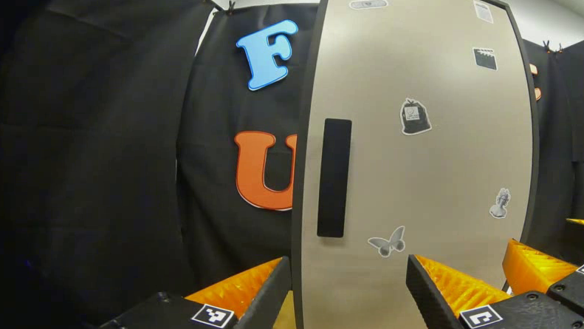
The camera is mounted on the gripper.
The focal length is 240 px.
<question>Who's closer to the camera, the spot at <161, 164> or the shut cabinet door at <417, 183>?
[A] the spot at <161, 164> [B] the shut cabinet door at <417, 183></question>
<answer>[B] the shut cabinet door at <417, 183></answer>
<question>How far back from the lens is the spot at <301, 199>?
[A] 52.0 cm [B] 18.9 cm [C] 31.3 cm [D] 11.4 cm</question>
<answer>[C] 31.3 cm</answer>
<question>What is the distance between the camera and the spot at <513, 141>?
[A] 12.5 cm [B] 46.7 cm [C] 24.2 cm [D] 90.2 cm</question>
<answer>[C] 24.2 cm</answer>
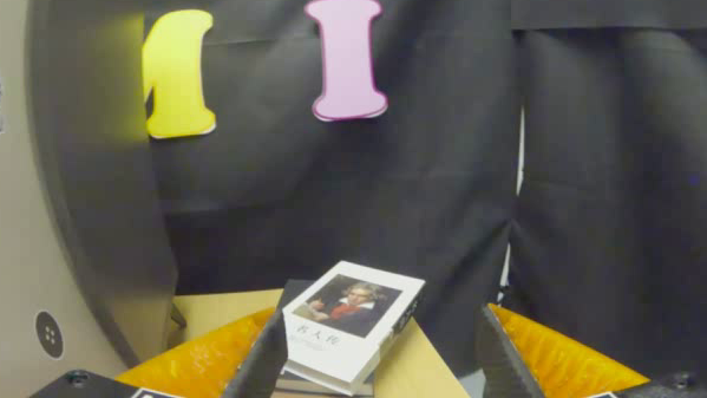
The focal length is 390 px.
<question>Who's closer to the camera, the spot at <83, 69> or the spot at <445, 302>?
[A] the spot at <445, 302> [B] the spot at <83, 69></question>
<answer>[B] the spot at <83, 69></answer>
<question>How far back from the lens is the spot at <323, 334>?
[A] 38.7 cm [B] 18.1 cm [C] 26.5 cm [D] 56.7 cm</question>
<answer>[A] 38.7 cm</answer>
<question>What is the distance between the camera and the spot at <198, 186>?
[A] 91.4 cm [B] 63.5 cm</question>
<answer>[B] 63.5 cm</answer>
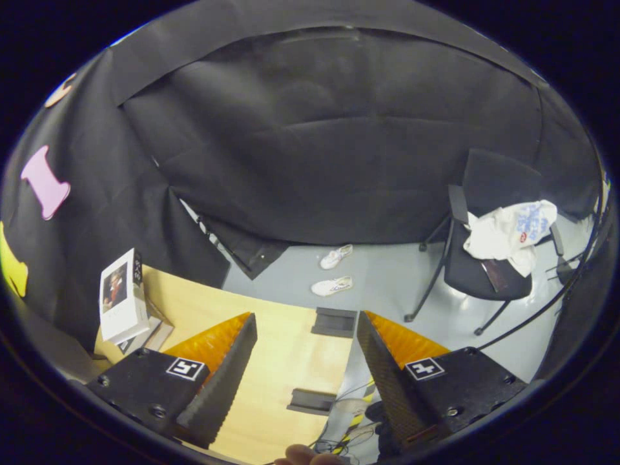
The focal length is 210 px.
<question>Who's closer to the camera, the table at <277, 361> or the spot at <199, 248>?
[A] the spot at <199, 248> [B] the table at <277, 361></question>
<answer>[B] the table at <277, 361></answer>
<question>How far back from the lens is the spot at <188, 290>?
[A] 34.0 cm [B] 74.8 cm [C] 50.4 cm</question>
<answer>[A] 34.0 cm</answer>
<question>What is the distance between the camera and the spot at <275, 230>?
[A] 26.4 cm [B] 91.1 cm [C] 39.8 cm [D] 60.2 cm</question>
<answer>[B] 91.1 cm</answer>
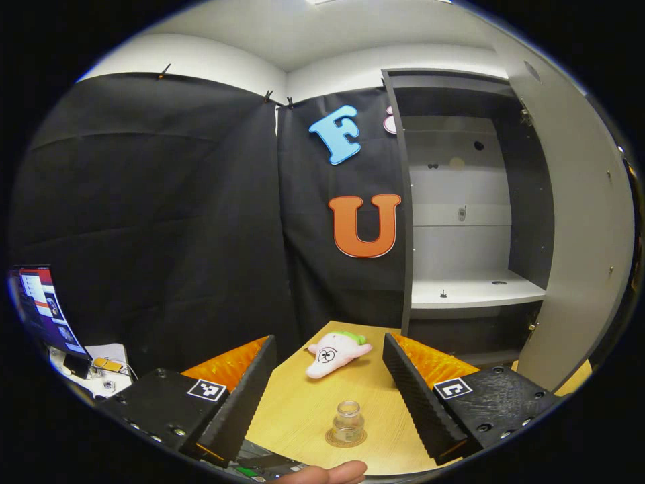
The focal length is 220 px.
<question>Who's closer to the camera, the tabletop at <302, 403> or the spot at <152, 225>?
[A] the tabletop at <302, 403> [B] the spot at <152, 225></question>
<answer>[A] the tabletop at <302, 403></answer>
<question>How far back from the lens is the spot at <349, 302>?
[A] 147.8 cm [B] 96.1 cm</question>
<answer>[B] 96.1 cm</answer>
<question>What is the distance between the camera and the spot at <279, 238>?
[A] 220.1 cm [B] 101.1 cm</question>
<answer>[B] 101.1 cm</answer>
